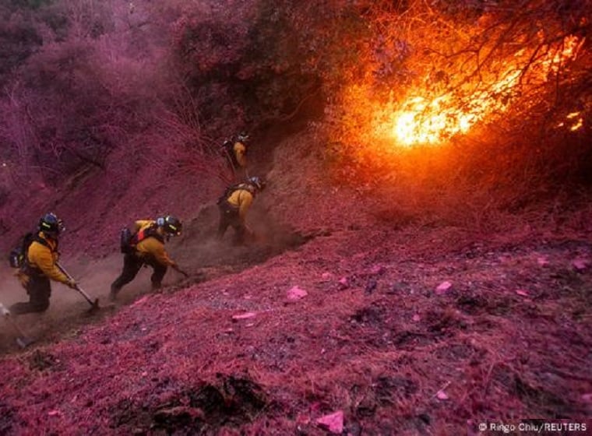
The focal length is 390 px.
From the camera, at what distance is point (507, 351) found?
317cm

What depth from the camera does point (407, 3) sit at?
28.9 ft

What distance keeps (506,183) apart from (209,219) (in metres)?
7.60

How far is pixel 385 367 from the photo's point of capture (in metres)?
3.28

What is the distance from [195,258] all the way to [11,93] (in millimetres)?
14012

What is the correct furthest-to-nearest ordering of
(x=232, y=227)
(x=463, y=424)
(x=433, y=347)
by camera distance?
1. (x=232, y=227)
2. (x=433, y=347)
3. (x=463, y=424)

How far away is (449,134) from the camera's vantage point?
280 inches

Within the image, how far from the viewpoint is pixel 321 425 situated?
9.20 feet

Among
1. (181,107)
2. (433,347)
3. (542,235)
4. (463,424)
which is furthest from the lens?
(181,107)

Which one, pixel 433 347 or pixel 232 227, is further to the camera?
pixel 232 227

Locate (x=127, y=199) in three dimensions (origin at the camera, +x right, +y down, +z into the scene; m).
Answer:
(-5.97, -0.65, 13.97)

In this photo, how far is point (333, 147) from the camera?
9.77 meters

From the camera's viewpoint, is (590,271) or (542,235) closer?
(590,271)

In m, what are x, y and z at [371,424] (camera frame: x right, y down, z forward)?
(0.53, 1.45, 2.77)

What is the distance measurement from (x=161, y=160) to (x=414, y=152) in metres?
9.05

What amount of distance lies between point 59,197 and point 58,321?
1098 centimetres

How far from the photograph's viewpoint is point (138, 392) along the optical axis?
354cm

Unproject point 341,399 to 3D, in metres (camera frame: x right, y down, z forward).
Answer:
(0.35, 1.38, 3.01)

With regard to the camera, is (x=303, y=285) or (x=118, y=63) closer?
(x=303, y=285)

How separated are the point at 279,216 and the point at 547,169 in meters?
5.65

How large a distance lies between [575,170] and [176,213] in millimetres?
10223

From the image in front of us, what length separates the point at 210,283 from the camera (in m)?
6.91

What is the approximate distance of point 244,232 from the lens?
9.21m
